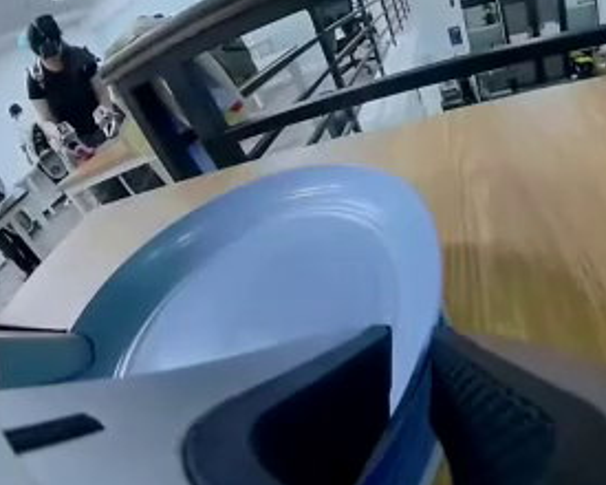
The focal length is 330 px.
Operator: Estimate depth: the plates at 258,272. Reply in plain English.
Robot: The depth is 228 millimeters.
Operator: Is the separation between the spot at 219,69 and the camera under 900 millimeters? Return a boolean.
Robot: true
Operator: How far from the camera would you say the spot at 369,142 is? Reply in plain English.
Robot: 415 millimeters or so.
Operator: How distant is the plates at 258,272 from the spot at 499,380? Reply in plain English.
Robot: Looks like 175 millimeters.
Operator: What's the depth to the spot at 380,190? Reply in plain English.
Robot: It's roughly 178 millimeters from the lens.
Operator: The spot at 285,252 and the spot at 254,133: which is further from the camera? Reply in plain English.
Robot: The spot at 254,133 lies farther out.
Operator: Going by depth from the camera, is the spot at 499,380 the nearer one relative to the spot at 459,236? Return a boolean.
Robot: true
